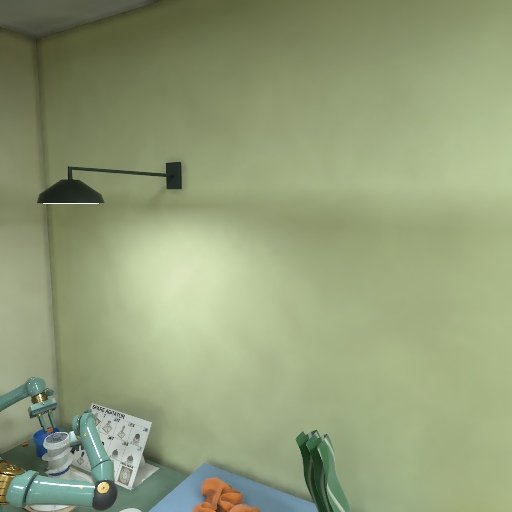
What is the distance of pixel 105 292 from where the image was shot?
2.282 metres

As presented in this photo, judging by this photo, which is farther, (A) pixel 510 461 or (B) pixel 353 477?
(B) pixel 353 477

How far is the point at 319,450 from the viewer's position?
1417mm

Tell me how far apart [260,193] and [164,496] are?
1.425m

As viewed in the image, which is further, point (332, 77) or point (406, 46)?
point (332, 77)

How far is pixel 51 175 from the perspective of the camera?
2398mm

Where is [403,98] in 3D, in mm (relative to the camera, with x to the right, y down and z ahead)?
(493, -526, 1440)

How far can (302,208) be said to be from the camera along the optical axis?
1.666 m

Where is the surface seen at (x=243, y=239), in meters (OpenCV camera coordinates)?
(-0.053, -0.069, 1.816)

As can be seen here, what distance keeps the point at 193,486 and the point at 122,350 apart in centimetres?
77.2

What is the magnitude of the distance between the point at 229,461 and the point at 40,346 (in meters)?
1.288

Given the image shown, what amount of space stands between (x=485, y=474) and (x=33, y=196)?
2447 mm

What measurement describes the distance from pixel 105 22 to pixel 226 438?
2.048 meters

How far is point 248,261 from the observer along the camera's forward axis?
1.816 metres

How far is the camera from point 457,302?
1.427 metres

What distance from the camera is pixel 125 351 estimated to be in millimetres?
2255

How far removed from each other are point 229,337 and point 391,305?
0.730m

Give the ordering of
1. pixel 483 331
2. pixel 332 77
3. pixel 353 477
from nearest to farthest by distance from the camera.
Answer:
pixel 483 331, pixel 332 77, pixel 353 477

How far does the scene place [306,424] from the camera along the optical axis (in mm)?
1763

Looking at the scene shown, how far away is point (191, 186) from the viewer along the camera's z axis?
1921 millimetres

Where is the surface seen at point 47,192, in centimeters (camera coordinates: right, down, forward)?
(-68.6, -20.9, 141.8)

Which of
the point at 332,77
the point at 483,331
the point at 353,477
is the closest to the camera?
the point at 483,331

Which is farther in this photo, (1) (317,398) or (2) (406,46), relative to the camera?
(1) (317,398)
